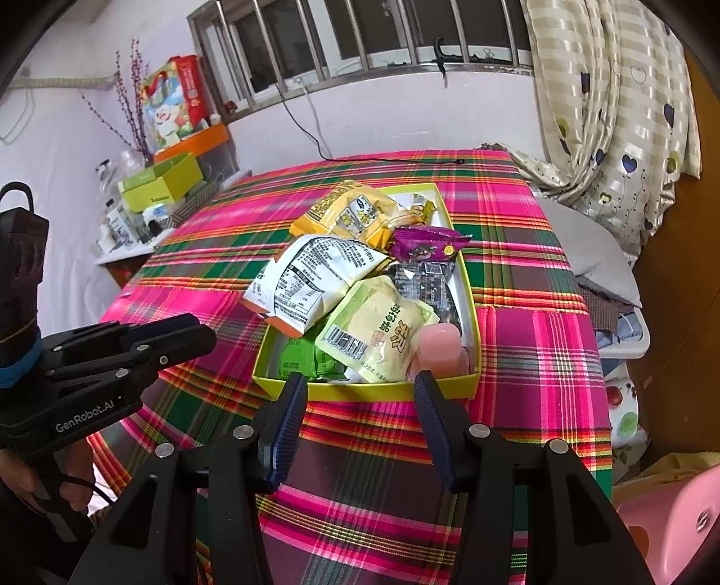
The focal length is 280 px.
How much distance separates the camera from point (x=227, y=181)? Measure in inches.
33 in.
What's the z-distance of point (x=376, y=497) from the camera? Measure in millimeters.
138 mm.
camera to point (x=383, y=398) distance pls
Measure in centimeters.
17 cm.
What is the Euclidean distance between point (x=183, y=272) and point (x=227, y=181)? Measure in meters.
0.61 m.
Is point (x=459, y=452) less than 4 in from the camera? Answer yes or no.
Yes.
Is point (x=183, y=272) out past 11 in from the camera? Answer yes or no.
Yes.
